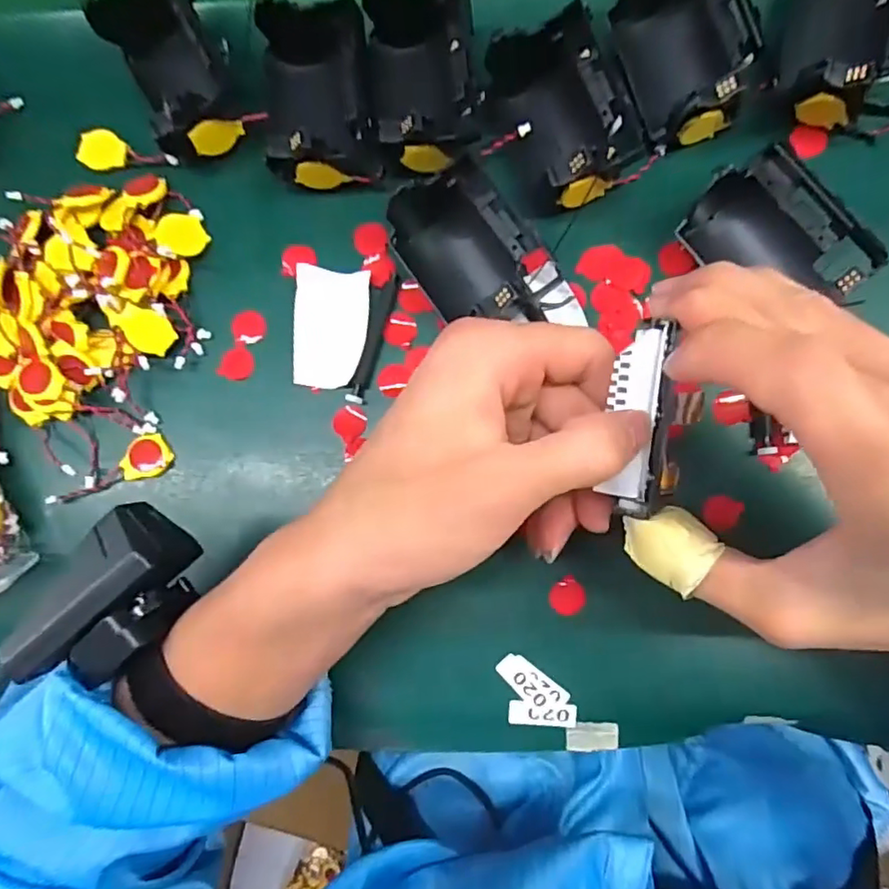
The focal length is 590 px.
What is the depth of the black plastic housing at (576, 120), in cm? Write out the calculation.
Edges: (513, 31), (591, 202)
True size ≈ 8.3 cm
Size in pixels = √((591 − 513)² + (202 − 31)²) = 188 px
Depth = focal length × true size / size in pixels = 590 × 8.3 / 188 = 26.0 cm
